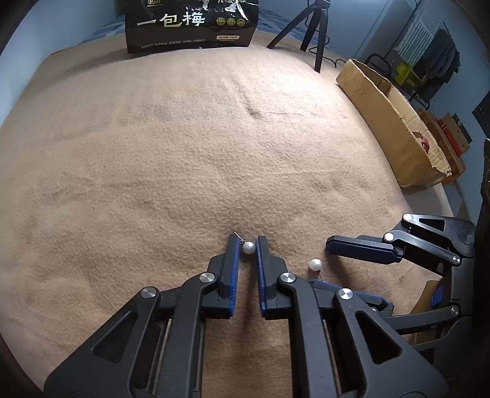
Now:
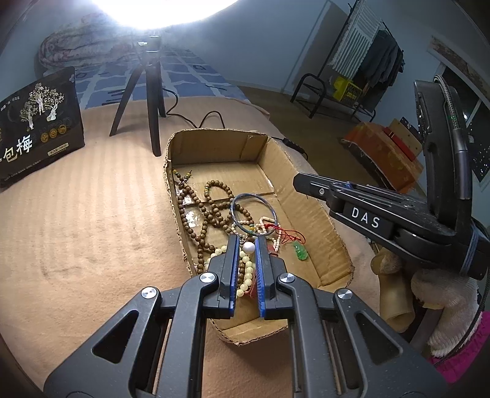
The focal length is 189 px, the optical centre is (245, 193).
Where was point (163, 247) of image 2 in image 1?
[358, 123]
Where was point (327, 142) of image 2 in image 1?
hidden
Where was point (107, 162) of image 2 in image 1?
[284, 61]
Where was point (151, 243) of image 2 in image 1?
[351, 118]
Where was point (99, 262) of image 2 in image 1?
[320, 116]
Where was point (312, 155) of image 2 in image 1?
hidden
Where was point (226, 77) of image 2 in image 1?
hidden
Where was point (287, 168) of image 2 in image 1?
[406, 106]
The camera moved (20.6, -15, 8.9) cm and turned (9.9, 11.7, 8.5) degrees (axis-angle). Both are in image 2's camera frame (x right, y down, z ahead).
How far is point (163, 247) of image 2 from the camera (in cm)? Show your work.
In image 1: (358, 123)
Lens distortion: too large to triangulate
Estimated depth ≈ 20.3 cm
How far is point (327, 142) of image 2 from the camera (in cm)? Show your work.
In image 1: hidden, so can't triangulate
Estimated depth ≈ 141.0 cm
